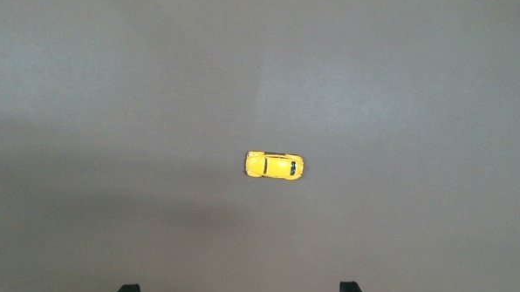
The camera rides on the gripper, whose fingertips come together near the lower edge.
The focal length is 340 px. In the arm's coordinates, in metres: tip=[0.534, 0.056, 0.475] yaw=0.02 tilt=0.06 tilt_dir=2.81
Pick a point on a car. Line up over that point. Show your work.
Car: at (274, 166)
Where the gripper would land: (269, 174)
Offset right in the image ≈ 0.009 m
Offset up in the image ≈ 0.016 m
Image right, in the arm's axes = (cos(yaw), sin(yaw)) = (cos(0.02), sin(0.02)) = (1.000, 0.020)
Image up, in the arm's axes = (-sin(yaw), cos(yaw)) = (-0.020, 1.000)
Move = offset right × image right + offset up × image up = 0.009 × (1.000, 0.020) + 0.016 × (-0.020, 1.000) = (0.009, 0.016) m
Goal = tip + move = (0.534, 0.056) + (0.009, 0.016) = (0.543, 0.072) m
Distance to move = √(0.009² + 0.016²) = 0.018 m
Lined up before moving (within 0.02 m)? 0.018 < 0.02, so yes
